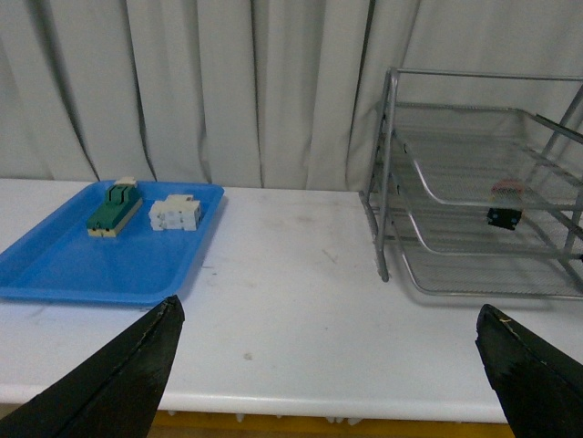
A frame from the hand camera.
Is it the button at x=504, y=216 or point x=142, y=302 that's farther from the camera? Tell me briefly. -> The button at x=504, y=216.
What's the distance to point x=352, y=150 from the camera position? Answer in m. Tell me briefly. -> It's roughly 0.697 metres from the lens.
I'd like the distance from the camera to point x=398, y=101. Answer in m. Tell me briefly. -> Its depth is about 0.638 metres.
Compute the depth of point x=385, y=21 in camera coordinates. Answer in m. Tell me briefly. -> 0.566 metres or so.
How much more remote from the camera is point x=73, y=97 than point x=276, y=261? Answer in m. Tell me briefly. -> 0.116 metres behind.
